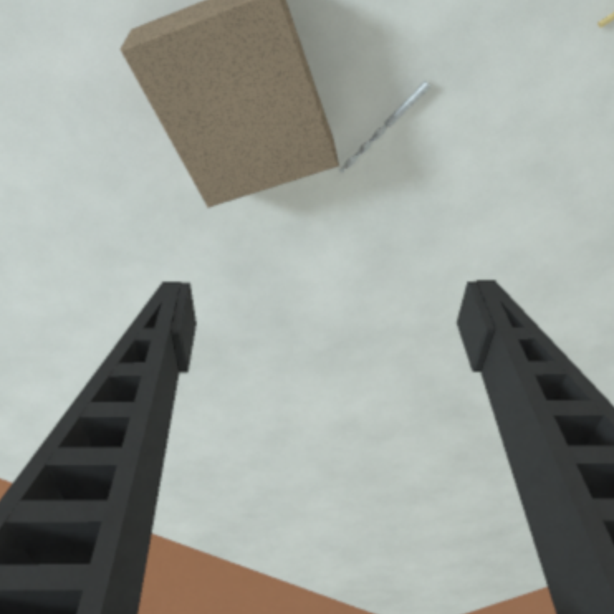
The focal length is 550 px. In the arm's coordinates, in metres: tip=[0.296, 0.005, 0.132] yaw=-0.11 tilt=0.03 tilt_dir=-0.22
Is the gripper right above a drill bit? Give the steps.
Drill bit: pixel (388, 123)
Where the gripper would land: (302, 106)
Offset right in the image ≈ 0.043 m
Offset up in the image ≈ -0.020 m
Image right, in the arm's axes = (cos(yaw), sin(yaw)) = (cos(-0.11), sin(-0.11)) = (0.994, -0.110)
Image up, in the arm's axes = (-sin(yaw), cos(yaw)) = (0.110, 0.994)
Move = offset right * image right + offset up * image up = 0.043 * (0.994, -0.110) + (-0.020) * (0.110, 0.994) = (0.041, -0.025) m
Goal = tip + move = (0.296, 0.005) + (0.041, -0.025) = (0.337, -0.020) m
Distance to move = sqrt(0.041^2 + (-0.025)^2) = 0.048 m
Lined up (within 0.02 m)? 0.048 >= 0.02, so no
